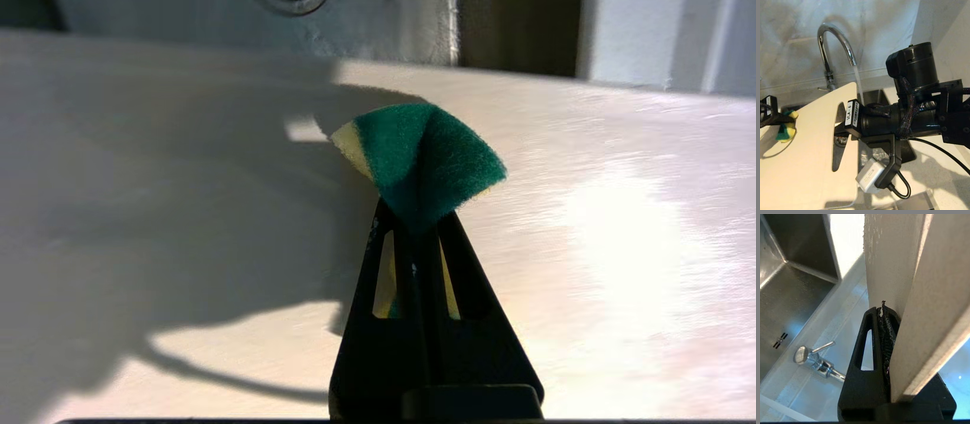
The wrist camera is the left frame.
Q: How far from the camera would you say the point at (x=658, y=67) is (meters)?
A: 0.510 m
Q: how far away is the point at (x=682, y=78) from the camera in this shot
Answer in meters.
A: 0.508 m
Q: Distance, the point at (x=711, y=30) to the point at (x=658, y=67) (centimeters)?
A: 6.6 cm
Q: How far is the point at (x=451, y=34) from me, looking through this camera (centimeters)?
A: 58.2 cm
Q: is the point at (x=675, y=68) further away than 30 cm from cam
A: yes
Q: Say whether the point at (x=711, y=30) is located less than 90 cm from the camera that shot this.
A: yes
